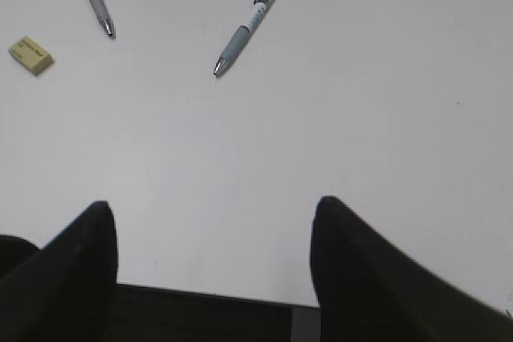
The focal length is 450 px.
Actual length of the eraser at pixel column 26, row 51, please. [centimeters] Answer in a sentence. The longest visible dimension of the eraser at pixel column 26, row 51 is 3.4 centimeters.
